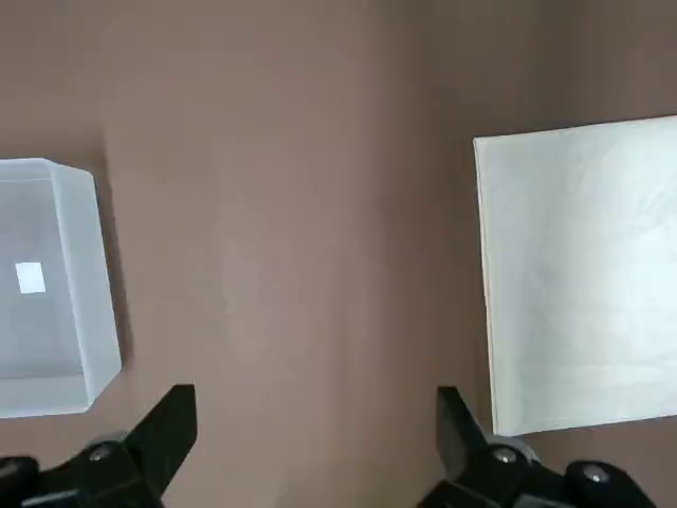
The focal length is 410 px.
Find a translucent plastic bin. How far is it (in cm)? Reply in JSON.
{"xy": [59, 351], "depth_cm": 61.2}
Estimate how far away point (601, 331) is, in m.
0.630
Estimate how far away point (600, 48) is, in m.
0.574
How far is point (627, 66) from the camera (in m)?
0.579
